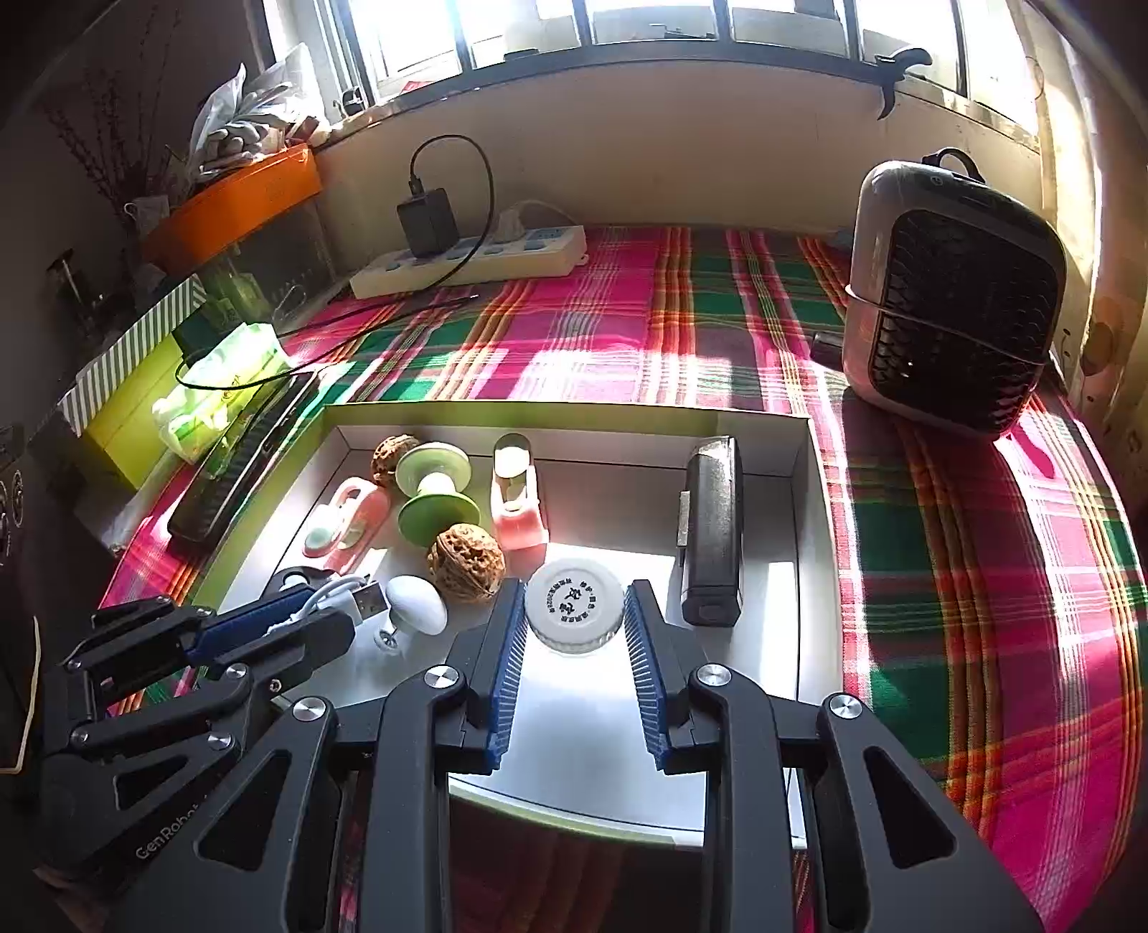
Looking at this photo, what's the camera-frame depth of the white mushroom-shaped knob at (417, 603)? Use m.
Roughly 0.143 m.
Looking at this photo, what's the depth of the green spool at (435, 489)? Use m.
Roughly 0.173 m.
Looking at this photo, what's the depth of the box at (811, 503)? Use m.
Roughly 0.141 m.
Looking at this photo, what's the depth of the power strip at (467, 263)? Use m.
Roughly 0.369 m.
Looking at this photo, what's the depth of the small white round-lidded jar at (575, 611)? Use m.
Roughly 0.112 m.
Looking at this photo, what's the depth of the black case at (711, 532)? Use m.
Roughly 0.138 m.
